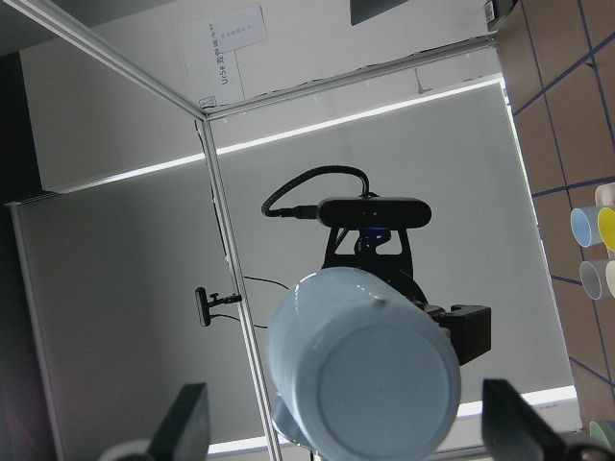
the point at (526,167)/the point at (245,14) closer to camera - the point at (526,167)
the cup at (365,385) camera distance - 0.18 m
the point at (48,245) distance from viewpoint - 2.64 m
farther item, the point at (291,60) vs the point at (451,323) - the point at (291,60)
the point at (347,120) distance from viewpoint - 2.29 m
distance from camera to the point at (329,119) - 2.30 m
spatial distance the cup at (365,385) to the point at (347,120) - 2.21 m
